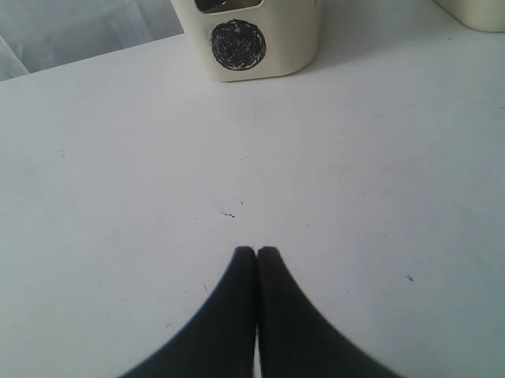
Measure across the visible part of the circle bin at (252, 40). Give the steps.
Physical size ≈ 15.5 cm
Edges: (190, 40), (318, 40)
Apparent size = 318 − 190 = 128 px
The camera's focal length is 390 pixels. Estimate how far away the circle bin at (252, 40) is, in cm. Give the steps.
Distance from the camera = focal length × physical size ÷ apparent size = 390 × 15.5 ÷ 128 = 47.2 cm
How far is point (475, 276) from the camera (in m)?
0.24
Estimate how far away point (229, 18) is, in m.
0.43
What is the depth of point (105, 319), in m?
0.28
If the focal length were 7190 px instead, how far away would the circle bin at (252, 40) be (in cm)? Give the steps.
Distance from the camera = focal length × physical size ÷ apparent size = 7190 × 15.5 ÷ 128 = 870.7 cm
